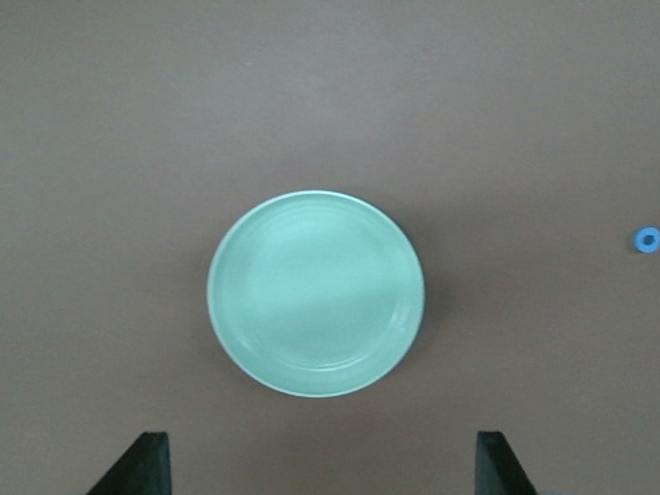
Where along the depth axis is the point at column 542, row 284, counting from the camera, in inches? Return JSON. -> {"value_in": 19.6}
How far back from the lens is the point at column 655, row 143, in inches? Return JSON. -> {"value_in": 18.5}
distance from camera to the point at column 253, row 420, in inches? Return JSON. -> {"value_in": 20.9}
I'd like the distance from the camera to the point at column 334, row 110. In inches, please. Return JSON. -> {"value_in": 18.7}
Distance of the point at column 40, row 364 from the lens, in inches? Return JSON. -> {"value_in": 20.8}
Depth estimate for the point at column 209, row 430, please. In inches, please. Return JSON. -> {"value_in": 21.1}
